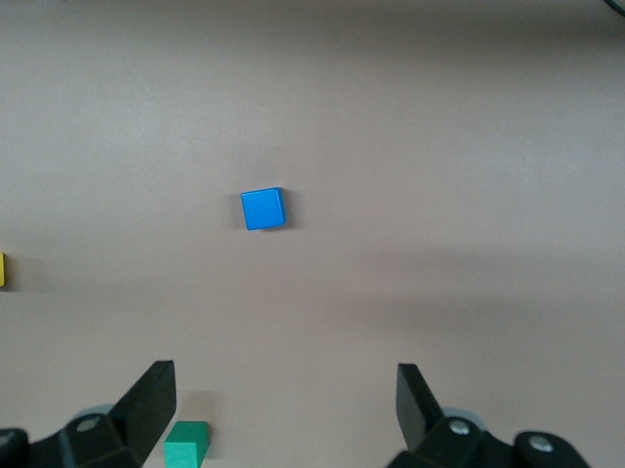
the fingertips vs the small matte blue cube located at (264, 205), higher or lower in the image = lower
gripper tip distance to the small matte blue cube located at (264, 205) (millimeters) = 347
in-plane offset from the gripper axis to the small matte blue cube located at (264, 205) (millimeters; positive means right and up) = [-52, 61]
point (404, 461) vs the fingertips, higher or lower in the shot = lower
